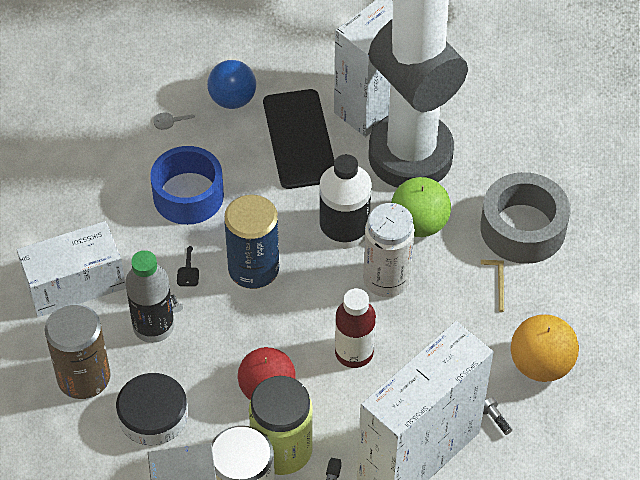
Prompt: Find the depth of the key near column 188, row 272. Answer in meters. Just the number.
Response: 2.15

Prompt: Estimate the real-world distance between the jar near column 388, row 250 and the can near column 77, row 351. Answer in meters. Just the number.
Response: 0.40

Prompt: Estimate how far from the lens the point at column 342, row 183 is. Answer in meters. Just the number.
Response: 2.09

Prompt: I'd like the distance from the camera to the point at column 46, row 205. Answer in meters. Just the number.
Response: 2.22

Prompt: How much distance separates the camera from the point at column 517, row 290? Answer in meters. Just the number.
Response: 2.14

